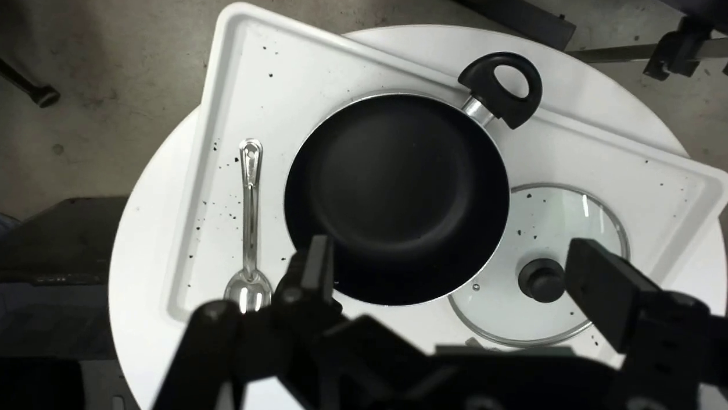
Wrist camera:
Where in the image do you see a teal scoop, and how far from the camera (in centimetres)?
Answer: Not in frame.
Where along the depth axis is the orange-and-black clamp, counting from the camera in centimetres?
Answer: No orange-and-black clamp visible.
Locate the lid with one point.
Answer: (552, 221)
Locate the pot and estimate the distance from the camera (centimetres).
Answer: (395, 169), 56.8 centimeters
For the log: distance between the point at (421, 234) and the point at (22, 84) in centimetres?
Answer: 142.0 centimeters.
